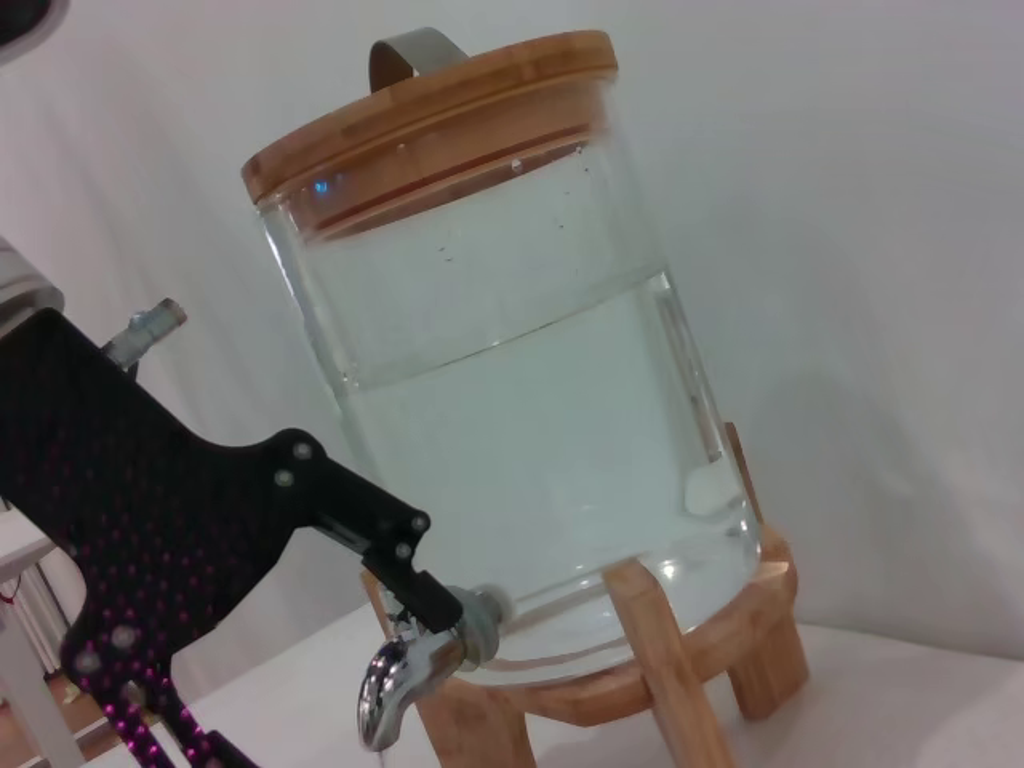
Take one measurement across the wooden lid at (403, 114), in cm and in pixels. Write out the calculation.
Physical size ≈ 14.9 cm
Endpoints: (241, 173), (610, 41)
Size in the image = √((610 − 241)² + (173 − 41)²) = 392 px
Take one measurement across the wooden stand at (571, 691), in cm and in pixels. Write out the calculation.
Physical size ≈ 19.5 cm
Endpoints: (426, 728), (797, 634)
Size in the image = √((797 − 426)² + (728 − 634)²) = 383 px
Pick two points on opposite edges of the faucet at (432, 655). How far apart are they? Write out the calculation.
Physical size ≈ 6.8 cm
Endpoints: (357, 722), (496, 600)
Size in the image = √((496 − 357)² + (722 − 600)²) = 185 px
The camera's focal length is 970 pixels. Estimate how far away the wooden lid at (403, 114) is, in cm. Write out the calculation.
Distance = focal length × physical size ÷ size in the image = 970 × 14.9 ÷ 392 = 36.9 cm
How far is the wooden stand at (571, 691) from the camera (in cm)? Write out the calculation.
Distance = focal length × physical size ÷ size in the image = 970 × 19.5 ÷ 383 = 49.4 cm
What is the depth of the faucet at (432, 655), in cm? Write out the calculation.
Distance = focal length × physical size ÷ size in the image = 970 × 6.8 ÷ 185 = 35.7 cm
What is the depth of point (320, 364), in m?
0.395
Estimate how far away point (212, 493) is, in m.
0.279
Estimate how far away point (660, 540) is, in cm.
37.2
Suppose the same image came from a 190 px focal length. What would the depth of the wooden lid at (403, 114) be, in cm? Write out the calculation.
Distance = focal length × physical size ÷ size in the image = 190 × 14.9 ÷ 392 = 7.2 cm
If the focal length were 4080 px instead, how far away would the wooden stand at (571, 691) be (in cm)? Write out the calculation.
Distance = focal length × physical size ÷ size in the image = 4080 × 19.5 ÷ 383 = 207.7 cm
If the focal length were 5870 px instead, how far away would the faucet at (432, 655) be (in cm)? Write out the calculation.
Distance = focal length × physical size ÷ size in the image = 5870 × 6.8 ÷ 185 = 215.8 cm
